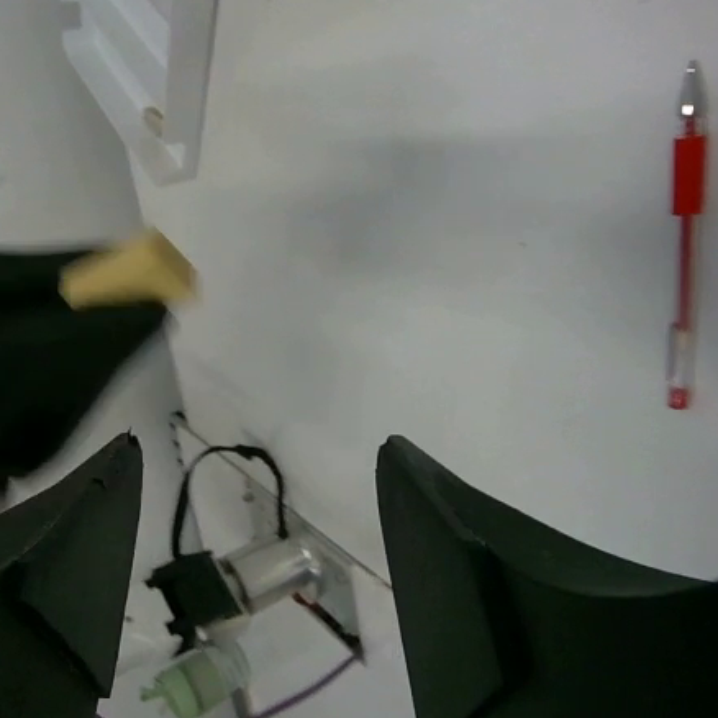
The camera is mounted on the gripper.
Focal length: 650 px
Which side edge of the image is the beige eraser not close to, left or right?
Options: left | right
right
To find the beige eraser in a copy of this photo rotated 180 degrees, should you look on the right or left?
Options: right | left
right
